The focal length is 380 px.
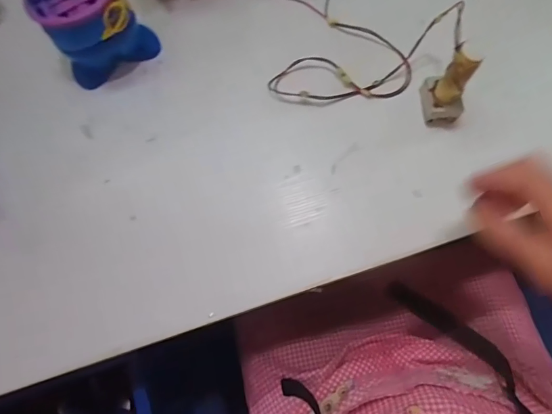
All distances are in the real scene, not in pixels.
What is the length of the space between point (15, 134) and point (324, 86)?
0.321 m

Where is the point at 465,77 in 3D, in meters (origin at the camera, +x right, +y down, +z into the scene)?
(0.166, -0.114, 0.321)

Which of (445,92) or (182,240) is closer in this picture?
(445,92)

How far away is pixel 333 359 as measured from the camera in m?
0.499

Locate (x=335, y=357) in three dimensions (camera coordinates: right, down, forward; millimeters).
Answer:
(79, 197, 500)

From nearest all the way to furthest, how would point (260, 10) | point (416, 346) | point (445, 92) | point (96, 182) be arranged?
point (445, 92) → point (96, 182) → point (260, 10) → point (416, 346)

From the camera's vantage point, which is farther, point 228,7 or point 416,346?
point 416,346

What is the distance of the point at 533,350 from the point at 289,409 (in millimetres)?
317

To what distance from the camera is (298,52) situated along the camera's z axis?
42.3 centimetres

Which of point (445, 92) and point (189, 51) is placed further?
point (189, 51)

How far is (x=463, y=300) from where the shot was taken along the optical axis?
50.7 cm

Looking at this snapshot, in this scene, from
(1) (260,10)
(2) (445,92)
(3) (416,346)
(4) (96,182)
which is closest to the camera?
(2) (445,92)

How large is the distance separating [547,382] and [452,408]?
0.179 meters

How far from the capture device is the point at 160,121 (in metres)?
0.407

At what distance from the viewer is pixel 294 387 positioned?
0.472 metres

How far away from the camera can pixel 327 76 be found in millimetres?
401

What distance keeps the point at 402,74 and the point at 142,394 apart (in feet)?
1.565

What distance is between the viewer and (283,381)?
18.85 inches

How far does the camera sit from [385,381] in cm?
42.1

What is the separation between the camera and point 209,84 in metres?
0.421

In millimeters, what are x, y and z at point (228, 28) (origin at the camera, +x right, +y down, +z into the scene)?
(-53, -203, 435)

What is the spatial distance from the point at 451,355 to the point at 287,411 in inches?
8.55

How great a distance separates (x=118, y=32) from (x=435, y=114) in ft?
1.076
